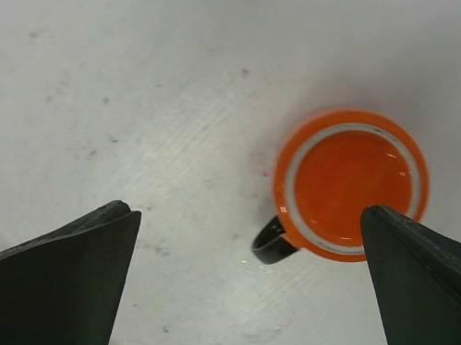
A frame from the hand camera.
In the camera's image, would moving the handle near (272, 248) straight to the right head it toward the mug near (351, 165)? yes
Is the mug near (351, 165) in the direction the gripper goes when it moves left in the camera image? no
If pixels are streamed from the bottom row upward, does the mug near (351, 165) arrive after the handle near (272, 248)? yes
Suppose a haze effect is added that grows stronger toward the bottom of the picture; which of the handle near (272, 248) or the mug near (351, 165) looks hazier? the handle
